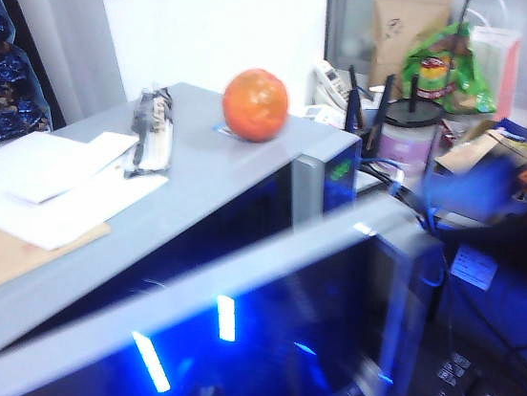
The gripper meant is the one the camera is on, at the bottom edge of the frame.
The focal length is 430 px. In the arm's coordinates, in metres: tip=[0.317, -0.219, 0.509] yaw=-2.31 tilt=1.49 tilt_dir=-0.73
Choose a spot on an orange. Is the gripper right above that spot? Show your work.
Orange: pixel (257, 105)
Going straight down, the gripper lands: below the image
Offset right in the image ≈ 0.006 m
Offset up in the image ≈ 0.390 m
Image right, in the arm's axes = (cos(yaw), sin(yaw)) = (cos(-2.31), sin(-2.31)) = (-0.674, -0.739)
Image up, in the arm's axes = (-sin(yaw), cos(yaw)) = (0.739, -0.674)
Move = offset right * image right + offset up * image up = 0.006 * (-0.674, -0.739) + 0.390 * (0.739, -0.674) = (0.284, -0.267) m
Goal = tip + move = (0.317, -0.219) + (0.284, -0.267) = (0.601, -0.486) m
Distance to move = sqrt(0.284^2 + (-0.267)^2) = 0.390 m
Lined up (within 0.02 m)? 0.390 >= 0.02, so no
